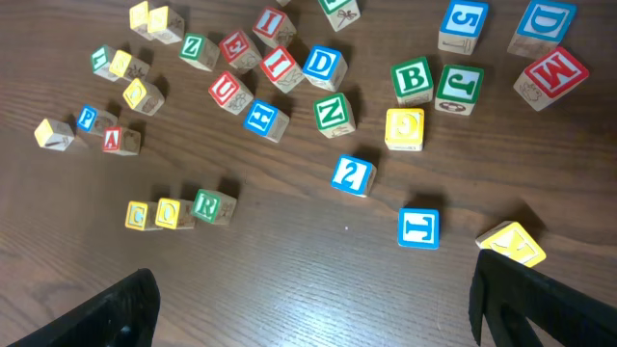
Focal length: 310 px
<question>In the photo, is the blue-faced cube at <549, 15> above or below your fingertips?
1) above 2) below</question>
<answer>1)</answer>
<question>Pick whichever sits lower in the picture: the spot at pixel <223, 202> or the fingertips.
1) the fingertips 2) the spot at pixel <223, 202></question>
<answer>1)</answer>
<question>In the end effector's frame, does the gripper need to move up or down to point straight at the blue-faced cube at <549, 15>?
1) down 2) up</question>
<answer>2)</answer>
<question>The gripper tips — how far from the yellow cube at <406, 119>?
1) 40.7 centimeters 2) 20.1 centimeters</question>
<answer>2)</answer>
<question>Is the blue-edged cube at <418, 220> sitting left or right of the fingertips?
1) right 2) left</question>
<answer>1)</answer>
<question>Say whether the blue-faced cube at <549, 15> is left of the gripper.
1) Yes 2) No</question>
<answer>2)</answer>
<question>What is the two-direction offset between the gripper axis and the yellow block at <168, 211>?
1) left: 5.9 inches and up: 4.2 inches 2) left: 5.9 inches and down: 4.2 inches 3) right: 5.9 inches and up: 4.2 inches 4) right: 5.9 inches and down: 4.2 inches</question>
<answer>2)</answer>
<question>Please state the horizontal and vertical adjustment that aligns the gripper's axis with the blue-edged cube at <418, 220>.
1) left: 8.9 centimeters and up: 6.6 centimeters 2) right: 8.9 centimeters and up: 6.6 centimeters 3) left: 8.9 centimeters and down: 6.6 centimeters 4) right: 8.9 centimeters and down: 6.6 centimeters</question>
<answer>4)</answer>
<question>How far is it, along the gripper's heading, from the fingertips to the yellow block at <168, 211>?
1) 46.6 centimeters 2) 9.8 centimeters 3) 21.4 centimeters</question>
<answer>3)</answer>
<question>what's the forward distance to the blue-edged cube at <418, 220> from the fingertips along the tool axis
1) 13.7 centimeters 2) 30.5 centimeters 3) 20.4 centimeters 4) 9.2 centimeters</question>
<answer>1)</answer>
